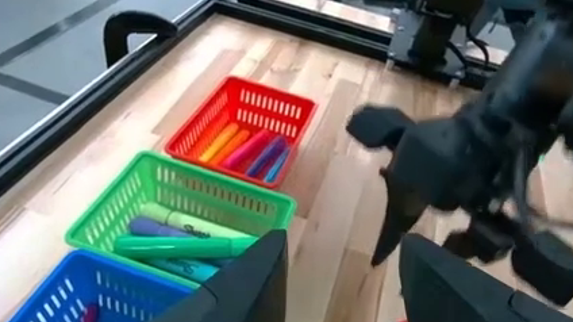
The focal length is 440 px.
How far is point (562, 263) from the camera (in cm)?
23.8
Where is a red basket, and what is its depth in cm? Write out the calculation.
Location: (247, 104)
Edges: (193, 112), (296, 146)
Apparent size = √((296 - 193)² + (146 - 112)²) = 108 px
Actual size ≈ 12.8 cm
Depth = focal length · actual size / apparent size = 440 · 12.8 / 108 = 52.1 cm
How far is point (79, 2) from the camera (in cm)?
241.4
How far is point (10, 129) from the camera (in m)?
1.628
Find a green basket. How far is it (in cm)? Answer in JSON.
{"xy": [188, 188], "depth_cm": 40.6}
